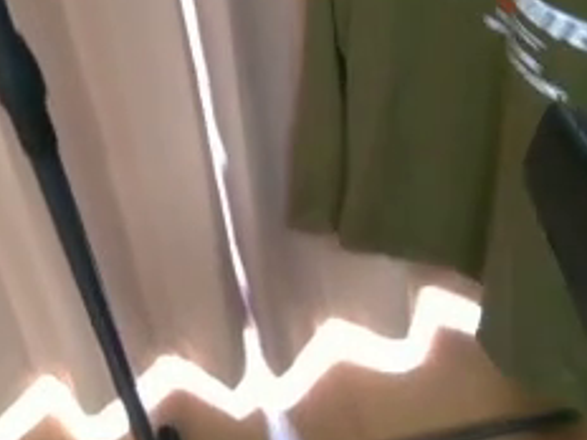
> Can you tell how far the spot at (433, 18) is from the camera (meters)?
approx. 0.57 meters
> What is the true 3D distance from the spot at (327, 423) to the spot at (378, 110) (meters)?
approx. 0.68 meters
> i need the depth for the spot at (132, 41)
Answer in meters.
approx. 0.80 meters
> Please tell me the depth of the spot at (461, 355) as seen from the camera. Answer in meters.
approx. 1.29 meters
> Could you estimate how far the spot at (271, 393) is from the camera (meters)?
approx. 1.25 meters
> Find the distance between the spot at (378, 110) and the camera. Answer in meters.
approx. 0.66 meters
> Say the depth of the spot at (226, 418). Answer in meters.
approx. 1.24 meters
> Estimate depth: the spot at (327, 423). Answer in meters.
approx. 1.23 meters
